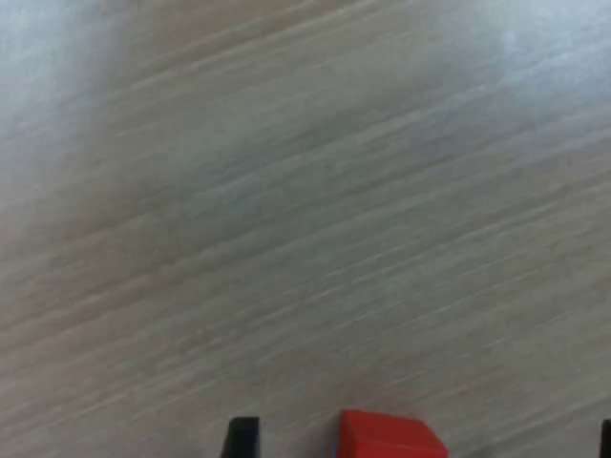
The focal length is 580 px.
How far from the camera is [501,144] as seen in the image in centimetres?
18.2

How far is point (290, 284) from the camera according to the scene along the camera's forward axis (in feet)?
0.583

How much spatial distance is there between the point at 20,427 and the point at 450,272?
0.136 meters

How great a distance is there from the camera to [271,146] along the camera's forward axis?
0.177 metres

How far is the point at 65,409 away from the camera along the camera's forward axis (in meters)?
0.173

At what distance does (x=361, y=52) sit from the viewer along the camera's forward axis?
179 mm

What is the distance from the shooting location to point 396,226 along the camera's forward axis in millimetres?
180

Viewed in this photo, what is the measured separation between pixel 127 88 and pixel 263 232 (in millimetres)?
59

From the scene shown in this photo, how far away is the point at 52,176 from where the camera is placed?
17.3cm

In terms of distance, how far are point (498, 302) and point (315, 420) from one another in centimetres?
6.7

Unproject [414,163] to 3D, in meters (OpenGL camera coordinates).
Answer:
(0.034, 0.021, -0.180)

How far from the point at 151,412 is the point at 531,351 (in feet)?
0.385

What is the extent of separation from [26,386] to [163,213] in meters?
0.064

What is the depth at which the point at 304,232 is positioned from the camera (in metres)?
0.178

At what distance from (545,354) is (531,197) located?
0.162 feet

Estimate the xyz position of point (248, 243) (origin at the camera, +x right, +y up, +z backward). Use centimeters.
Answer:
(-1.7, -0.4, -17.7)

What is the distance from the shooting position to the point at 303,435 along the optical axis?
0.584 ft

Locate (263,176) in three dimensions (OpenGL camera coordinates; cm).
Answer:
(-1.2, 1.6, -17.7)
